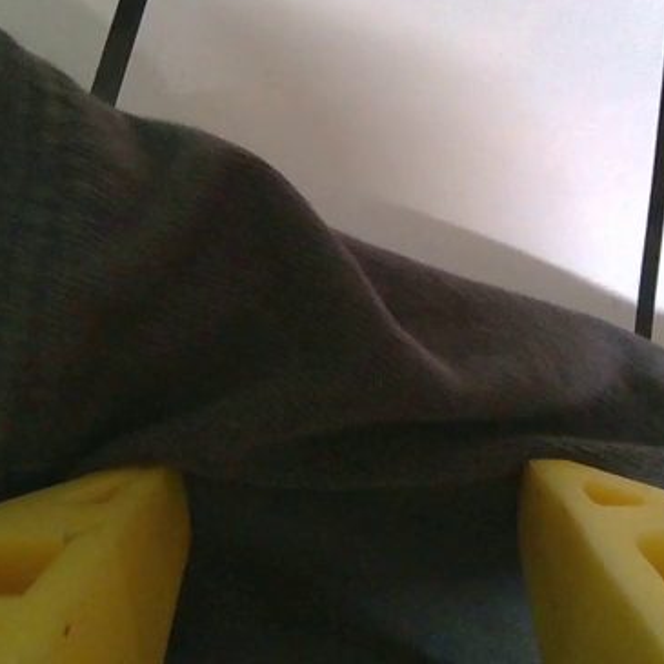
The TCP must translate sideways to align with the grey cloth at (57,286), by 3.3 centimetres to the left.
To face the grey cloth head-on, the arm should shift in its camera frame up.
